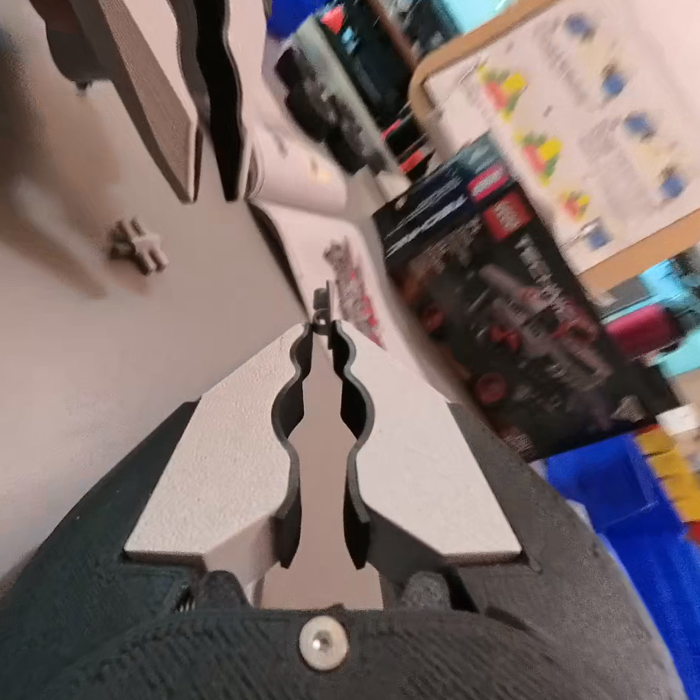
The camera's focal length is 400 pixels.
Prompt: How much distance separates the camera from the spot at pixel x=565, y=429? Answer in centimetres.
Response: 42.5 cm

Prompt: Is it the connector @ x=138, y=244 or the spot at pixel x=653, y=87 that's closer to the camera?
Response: the connector @ x=138, y=244

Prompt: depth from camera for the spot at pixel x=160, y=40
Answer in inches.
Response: 4.7 in

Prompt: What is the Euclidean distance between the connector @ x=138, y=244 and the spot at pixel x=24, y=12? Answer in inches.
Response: 5.3 in

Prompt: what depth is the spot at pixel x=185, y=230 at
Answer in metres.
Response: 0.206 m

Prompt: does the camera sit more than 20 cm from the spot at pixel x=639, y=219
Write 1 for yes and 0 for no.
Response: 1

